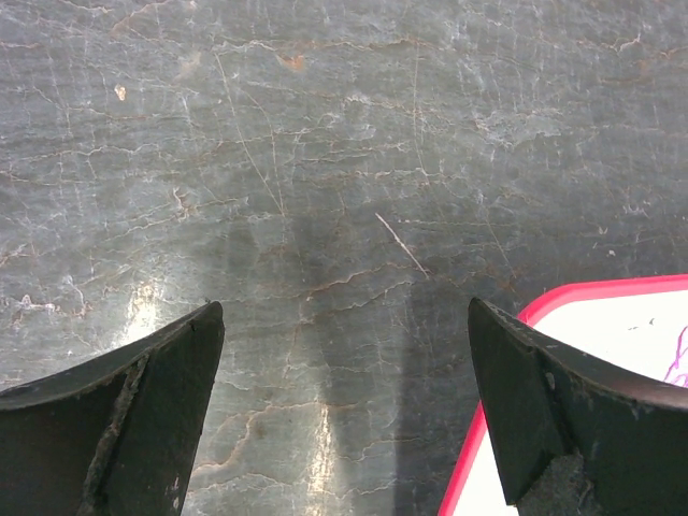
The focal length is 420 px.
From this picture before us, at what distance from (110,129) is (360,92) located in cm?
18.7

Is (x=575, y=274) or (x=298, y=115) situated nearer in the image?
(x=298, y=115)

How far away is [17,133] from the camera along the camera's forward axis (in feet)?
0.864

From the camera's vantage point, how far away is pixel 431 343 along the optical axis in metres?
0.347

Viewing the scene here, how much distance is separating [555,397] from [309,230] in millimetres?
250

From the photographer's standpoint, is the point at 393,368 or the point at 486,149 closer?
the point at 393,368

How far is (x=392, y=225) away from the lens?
13.51 inches

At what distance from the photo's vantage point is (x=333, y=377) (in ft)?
1.044

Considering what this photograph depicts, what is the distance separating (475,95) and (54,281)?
0.360m

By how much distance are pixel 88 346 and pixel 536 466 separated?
0.893 ft

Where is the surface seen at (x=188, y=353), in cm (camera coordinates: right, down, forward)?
(-4.7, 2.7, 12.1)

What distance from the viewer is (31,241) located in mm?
262

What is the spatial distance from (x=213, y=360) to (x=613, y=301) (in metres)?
0.152

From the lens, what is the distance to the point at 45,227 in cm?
26.5

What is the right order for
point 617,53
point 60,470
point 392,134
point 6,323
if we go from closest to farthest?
point 60,470 < point 6,323 < point 392,134 < point 617,53

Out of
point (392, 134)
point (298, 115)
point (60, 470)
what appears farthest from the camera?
point (392, 134)

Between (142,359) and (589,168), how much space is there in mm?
446

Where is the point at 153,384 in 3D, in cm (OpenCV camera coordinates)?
(-4.7, 3.0, 10.0)

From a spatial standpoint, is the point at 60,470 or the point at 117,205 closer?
the point at 60,470

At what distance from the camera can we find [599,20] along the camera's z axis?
437mm

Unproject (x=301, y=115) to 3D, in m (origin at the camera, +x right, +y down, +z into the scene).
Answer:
(-0.038, -0.111, 0.324)

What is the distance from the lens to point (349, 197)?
33.3 cm

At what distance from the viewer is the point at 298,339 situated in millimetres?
312
